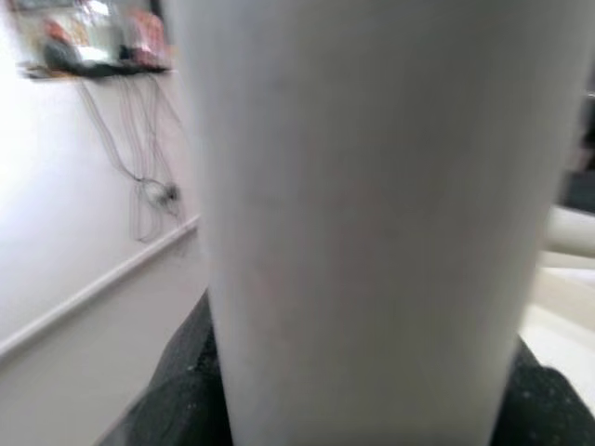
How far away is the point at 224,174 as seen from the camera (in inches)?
1.98

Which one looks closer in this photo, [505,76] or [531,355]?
[505,76]

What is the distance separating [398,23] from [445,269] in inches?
1.23

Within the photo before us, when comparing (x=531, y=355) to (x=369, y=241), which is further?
(x=531, y=355)

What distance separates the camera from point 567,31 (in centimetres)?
4.3

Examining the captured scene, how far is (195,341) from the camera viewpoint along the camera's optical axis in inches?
2.57

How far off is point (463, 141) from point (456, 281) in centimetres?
2.0

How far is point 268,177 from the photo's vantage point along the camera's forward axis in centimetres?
4.8

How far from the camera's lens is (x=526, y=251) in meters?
0.06

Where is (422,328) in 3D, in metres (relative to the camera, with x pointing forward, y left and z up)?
(0.055, -0.018, -0.016)

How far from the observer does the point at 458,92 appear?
42 millimetres

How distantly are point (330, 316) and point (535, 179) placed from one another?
0.109 ft

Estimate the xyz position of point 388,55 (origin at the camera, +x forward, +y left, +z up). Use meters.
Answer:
(0.041, -0.009, 0.018)

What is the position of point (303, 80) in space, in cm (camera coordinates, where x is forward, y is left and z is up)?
(4.3, 0.0, 1.6)

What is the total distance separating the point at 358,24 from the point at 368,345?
0.140 feet

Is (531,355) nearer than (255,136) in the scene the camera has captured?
No

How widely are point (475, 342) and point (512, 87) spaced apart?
0.04 m

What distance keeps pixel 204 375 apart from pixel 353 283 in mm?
30

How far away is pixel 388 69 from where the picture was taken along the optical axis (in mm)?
42

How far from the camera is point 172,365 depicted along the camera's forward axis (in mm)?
62

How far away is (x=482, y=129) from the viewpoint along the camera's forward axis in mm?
44
